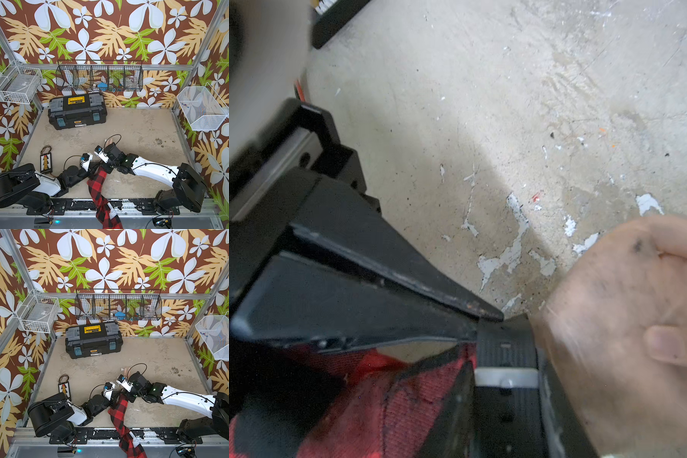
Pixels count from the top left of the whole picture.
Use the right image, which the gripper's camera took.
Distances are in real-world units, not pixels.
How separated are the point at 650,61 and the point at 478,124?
6.61 inches

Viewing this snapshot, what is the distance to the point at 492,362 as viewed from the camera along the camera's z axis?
8.9 cm

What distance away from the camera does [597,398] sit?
0.089 metres

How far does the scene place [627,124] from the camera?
0.200 m

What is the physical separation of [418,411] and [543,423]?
0.175 ft

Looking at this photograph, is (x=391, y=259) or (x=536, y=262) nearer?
(x=391, y=259)

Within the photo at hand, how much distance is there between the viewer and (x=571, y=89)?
0.719 feet

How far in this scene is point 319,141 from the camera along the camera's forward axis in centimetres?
11.7

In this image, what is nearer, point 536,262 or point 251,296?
point 251,296

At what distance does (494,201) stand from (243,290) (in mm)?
162

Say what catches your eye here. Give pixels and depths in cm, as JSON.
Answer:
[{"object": "silver buckle", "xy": [506, 375], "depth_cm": 8.5}]

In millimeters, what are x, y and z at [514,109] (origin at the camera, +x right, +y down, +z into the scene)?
(52, -100, 227)

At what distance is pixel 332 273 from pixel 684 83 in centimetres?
29.4

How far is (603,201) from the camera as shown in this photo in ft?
0.623

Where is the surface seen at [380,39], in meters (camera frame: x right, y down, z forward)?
(-0.075, -0.180, 0.279)

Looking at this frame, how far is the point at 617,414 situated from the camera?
86mm

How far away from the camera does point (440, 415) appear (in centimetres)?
7.1

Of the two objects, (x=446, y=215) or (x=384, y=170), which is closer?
(x=446, y=215)
